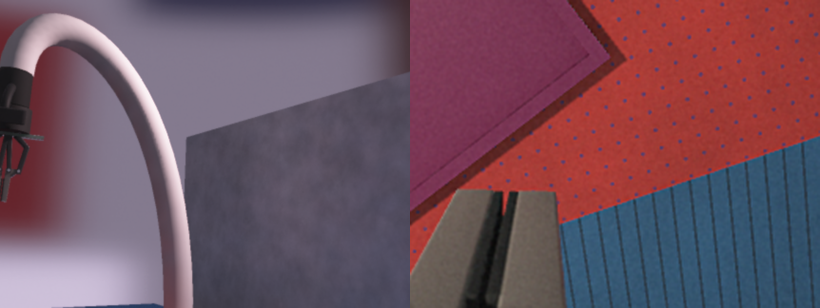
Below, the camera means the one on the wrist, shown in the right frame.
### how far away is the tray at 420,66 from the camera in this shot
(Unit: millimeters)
332 mm

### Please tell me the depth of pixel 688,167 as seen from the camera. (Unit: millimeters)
370 mm

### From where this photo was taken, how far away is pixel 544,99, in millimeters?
338 mm

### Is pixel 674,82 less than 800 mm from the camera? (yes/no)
yes

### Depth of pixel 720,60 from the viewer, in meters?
0.35 m

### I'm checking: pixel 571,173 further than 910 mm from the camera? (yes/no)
no

